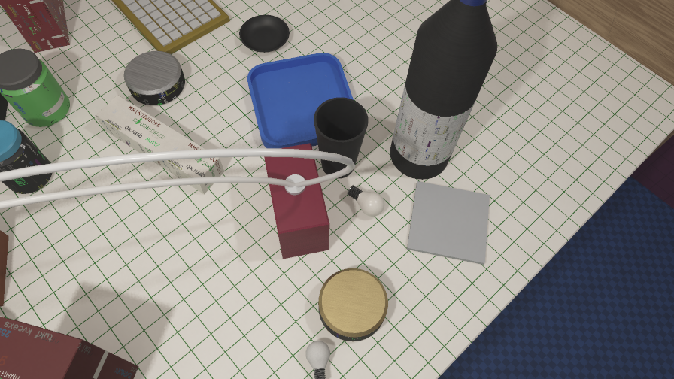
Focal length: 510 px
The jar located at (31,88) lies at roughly 69 cm from the camera.
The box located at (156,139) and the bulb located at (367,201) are 31 cm apart.
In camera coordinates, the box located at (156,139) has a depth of 71 cm.
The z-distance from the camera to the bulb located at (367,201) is 68 cm.
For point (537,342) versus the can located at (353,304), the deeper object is point (537,342).
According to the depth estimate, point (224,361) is 61 cm from the camera.
